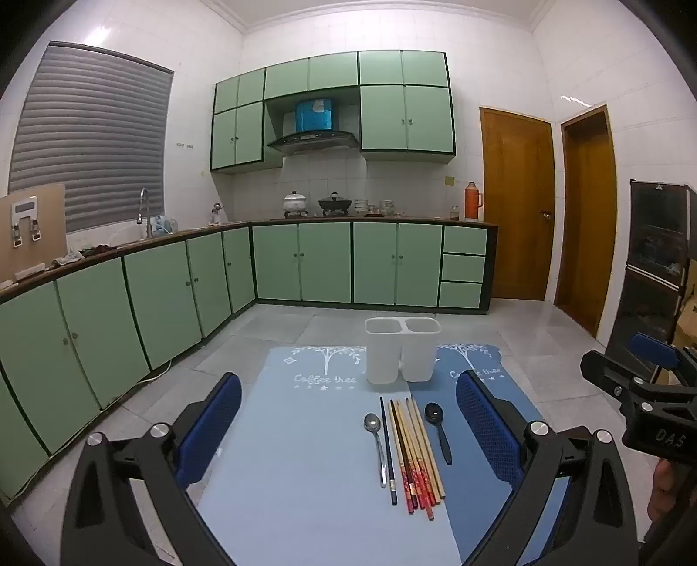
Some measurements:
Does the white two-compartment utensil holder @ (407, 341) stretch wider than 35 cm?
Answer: No.
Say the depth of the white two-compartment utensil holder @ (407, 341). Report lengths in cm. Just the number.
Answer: 49.8
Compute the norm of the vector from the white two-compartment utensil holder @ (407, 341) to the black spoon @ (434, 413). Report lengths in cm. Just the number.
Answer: 14.8
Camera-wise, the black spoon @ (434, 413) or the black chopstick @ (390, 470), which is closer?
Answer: black chopstick
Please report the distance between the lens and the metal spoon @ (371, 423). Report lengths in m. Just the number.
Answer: 0.416
